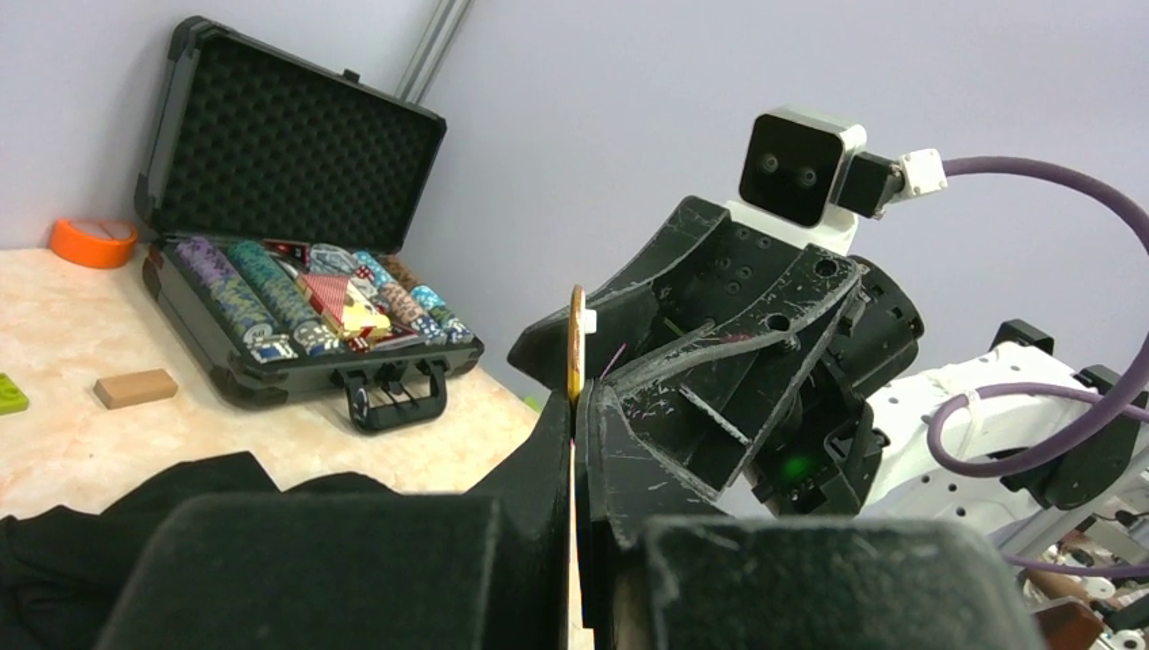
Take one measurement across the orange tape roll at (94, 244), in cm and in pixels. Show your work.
Real size: about 4.6 cm
Opposite edges: (92, 267), (93, 221)
Apparent size = sqrt((93 - 92)^2 + (267 - 221)^2) = 46 px
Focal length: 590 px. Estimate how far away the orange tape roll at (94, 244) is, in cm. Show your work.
Distance = focal length * real size / apparent size = 590 * 4.6 / 46 = 59.0 cm
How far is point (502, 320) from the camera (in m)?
0.867
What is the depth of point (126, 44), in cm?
51.2
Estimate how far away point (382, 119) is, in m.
0.723
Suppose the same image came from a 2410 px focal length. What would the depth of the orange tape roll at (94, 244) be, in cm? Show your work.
Distance = focal length * real size / apparent size = 2410 * 4.6 / 46 = 241.0 cm
